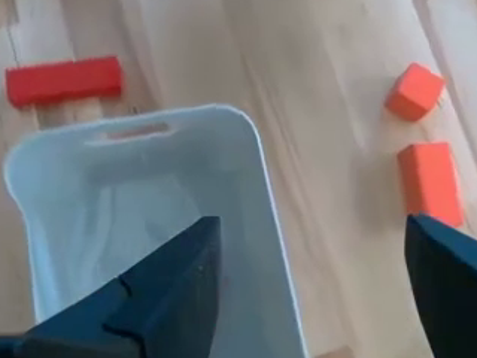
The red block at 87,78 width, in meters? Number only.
0.027
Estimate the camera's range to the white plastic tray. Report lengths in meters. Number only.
0.332
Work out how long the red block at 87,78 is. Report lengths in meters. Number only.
0.078
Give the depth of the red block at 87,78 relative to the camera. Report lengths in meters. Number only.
0.341
